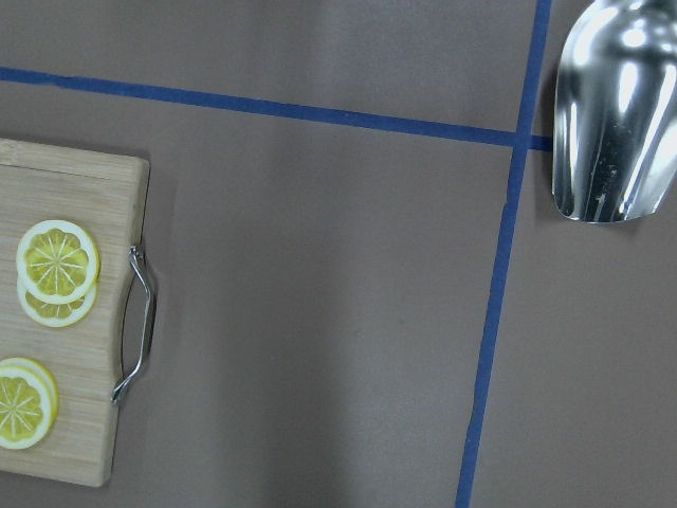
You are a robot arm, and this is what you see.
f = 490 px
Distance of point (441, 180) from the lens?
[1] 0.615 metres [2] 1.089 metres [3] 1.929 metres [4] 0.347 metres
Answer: 4
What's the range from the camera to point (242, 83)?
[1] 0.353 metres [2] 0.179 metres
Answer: 1
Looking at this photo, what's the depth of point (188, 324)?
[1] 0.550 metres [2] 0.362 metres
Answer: 2
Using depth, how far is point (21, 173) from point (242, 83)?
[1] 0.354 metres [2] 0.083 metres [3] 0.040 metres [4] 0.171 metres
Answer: 4
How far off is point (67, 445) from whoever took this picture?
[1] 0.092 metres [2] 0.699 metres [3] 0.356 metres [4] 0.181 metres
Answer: 3
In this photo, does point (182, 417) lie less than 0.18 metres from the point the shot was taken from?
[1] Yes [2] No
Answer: 2
